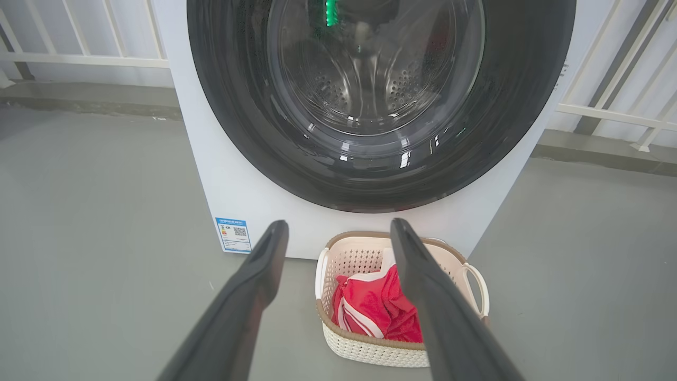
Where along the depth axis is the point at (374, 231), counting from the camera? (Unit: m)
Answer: 0.575 m
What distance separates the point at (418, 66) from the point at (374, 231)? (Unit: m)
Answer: 0.333 m
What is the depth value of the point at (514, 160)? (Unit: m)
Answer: 0.442 m
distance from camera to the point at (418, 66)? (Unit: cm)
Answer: 41.3 cm
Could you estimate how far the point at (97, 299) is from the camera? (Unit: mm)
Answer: 496 mm
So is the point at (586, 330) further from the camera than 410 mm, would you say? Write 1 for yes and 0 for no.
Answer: 1
